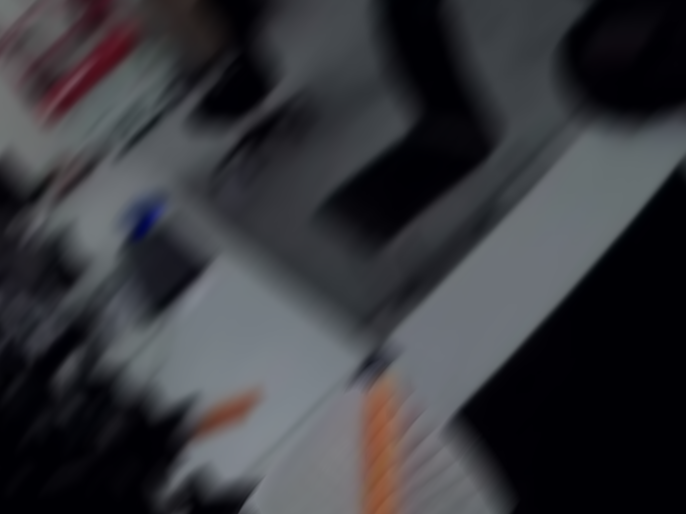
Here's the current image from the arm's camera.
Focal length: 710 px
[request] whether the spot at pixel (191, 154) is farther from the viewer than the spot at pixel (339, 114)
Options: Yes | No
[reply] Yes
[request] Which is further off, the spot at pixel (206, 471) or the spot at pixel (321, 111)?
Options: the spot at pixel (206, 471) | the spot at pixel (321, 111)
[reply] the spot at pixel (321, 111)
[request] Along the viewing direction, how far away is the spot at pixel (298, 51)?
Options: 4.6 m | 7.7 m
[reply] 4.6 m
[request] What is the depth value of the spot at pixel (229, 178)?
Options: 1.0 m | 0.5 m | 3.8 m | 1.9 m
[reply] 3.8 m
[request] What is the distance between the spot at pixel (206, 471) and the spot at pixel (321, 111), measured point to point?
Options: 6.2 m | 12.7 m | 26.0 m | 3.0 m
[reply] 3.0 m
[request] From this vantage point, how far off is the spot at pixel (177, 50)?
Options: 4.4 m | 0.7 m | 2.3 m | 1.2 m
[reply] 4.4 m
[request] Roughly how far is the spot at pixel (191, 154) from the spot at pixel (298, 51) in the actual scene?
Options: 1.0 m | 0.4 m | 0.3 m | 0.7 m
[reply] 1.0 m
